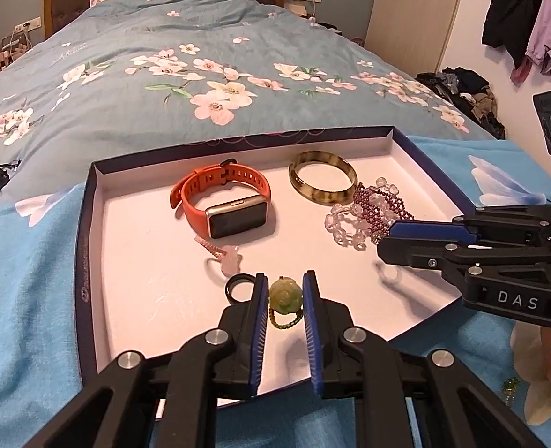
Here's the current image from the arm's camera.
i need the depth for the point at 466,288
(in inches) 4.3
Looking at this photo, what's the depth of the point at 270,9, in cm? 142.0
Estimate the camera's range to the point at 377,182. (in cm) 23.9
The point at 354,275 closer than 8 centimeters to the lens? Nope.
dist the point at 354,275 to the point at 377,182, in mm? 93
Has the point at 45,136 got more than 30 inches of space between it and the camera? Nope.
